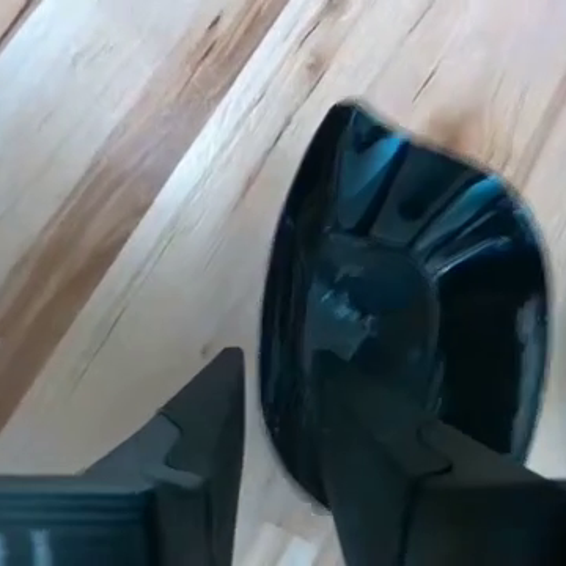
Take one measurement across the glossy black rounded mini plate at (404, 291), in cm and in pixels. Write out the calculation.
Real span ≈ 7.1 cm
Edge pixels: (264, 304), (546, 304)
Apparent span = 546 − 264 = 282 px
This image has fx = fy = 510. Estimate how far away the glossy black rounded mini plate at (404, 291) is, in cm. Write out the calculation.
Depth = focal length × real span ÷ apparent span = 510 × 7.1 ÷ 282 = 12.8 cm
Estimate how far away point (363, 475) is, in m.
0.074
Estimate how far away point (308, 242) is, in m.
0.117
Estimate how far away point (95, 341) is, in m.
0.117
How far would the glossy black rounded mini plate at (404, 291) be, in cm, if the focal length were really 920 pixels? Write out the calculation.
Depth = focal length × real span ÷ apparent span = 920 × 7.1 ÷ 282 = 23.2 cm
